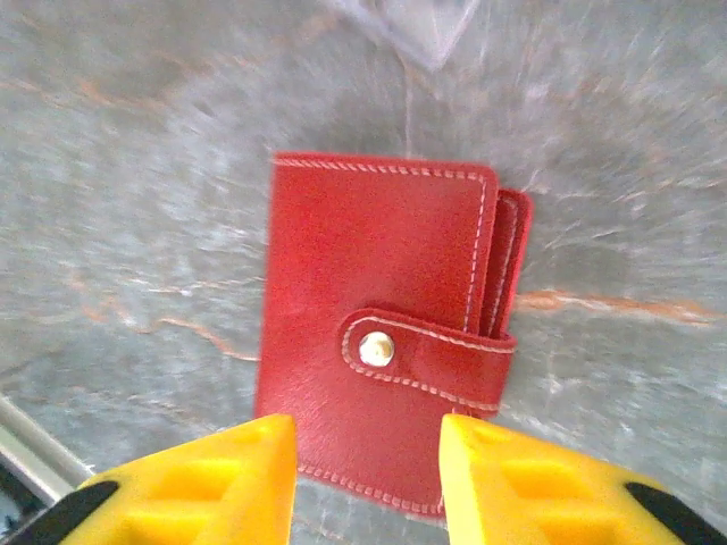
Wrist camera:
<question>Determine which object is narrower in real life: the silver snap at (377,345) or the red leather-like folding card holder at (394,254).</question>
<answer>the silver snap</answer>
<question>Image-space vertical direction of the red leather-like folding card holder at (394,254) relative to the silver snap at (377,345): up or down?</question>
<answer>up</answer>
